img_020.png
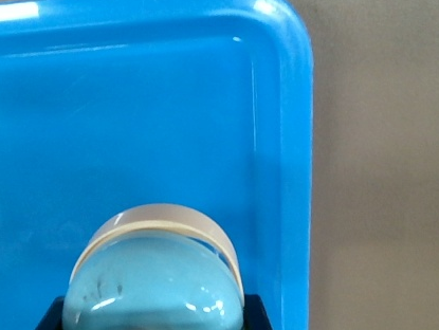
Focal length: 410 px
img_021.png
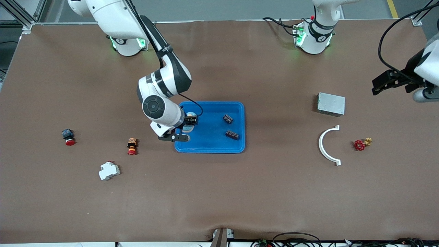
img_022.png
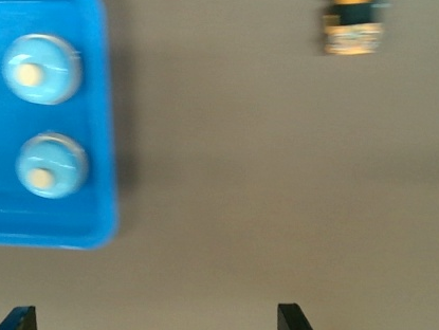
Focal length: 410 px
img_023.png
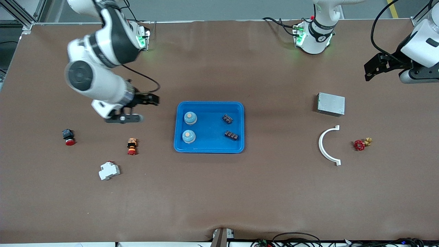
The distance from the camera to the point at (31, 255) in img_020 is 25.0cm.
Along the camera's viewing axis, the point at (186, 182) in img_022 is 41.8cm out.
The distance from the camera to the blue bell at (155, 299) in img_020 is 11.4cm.
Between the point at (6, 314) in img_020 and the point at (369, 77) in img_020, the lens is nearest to the point at (369, 77) in img_020.
